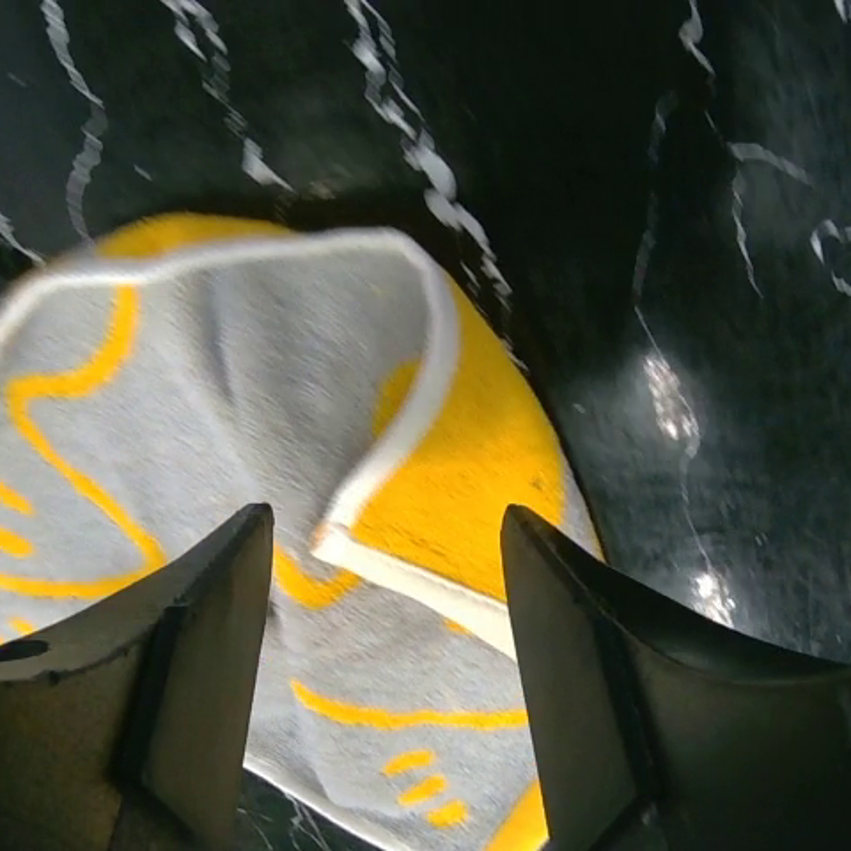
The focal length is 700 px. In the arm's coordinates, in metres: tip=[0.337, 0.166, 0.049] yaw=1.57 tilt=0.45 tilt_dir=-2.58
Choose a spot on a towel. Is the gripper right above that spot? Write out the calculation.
Towel: at (199, 367)
Going straight down, the gripper lands at: (409, 470)
Offset right in the picture ≈ -0.059 m
Offset up in the picture ≈ 0.017 m
Picture right, in the arm's axes = (cos(yaw), sin(yaw)) = (cos(1.57), sin(1.57)) = (0.001, 1.000)
Picture up, in the arm's axes = (-sin(yaw), cos(yaw)) = (-1.000, 0.001)
Move = offset right · picture right + offset up · picture up = -0.059 · (0.001, 1.000) + 0.017 · (-1.000, 0.001) = (-0.017, -0.059) m
Goal = tip + move = (0.337, 0.166) + (-0.017, -0.059) = (0.320, 0.107) m
Length of the move = √((-0.017)² + (-0.059)²) = 0.061 m
Lined up (within 0.02 m)? 0.061 ≥ 0.02, so no
